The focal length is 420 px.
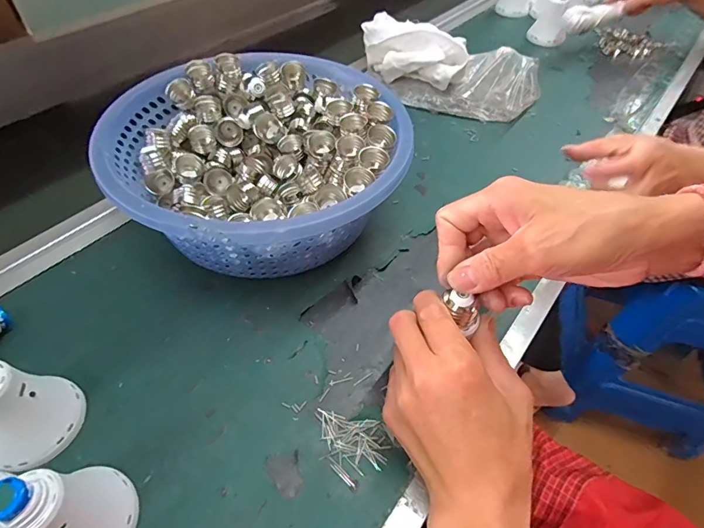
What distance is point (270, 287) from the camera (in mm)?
390

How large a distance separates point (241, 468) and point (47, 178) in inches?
24.83

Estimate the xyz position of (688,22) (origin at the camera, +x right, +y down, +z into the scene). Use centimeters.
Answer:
(64.4, -46.2, 80.1)

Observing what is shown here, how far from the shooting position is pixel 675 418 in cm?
93.1

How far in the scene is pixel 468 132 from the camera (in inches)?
22.34

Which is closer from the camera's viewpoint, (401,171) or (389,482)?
(389,482)

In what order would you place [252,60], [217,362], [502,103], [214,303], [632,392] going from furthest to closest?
[632,392] > [502,103] > [252,60] > [214,303] > [217,362]

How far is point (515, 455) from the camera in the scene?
23.8 centimetres

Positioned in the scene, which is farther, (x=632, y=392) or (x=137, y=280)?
(x=632, y=392)

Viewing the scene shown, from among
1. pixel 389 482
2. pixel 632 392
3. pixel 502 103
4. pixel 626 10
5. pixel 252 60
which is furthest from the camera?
pixel 632 392

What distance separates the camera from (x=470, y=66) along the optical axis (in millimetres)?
609

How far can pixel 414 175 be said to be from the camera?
1.651ft

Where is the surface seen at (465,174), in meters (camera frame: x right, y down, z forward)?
(0.141, -0.110, 0.518)

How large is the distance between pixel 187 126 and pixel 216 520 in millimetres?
359

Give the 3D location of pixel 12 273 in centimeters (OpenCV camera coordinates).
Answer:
(-31.3, 0.8, 38.6)

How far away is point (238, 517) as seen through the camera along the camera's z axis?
0.270m

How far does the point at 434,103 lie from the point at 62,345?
0.520 meters

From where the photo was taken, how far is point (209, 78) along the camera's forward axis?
0.440 meters

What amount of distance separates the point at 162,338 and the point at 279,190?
16.9 cm

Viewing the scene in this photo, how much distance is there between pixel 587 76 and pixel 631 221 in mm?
571

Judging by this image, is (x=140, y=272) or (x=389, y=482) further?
(x=140, y=272)

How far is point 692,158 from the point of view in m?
0.387

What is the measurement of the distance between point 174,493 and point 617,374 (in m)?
0.949
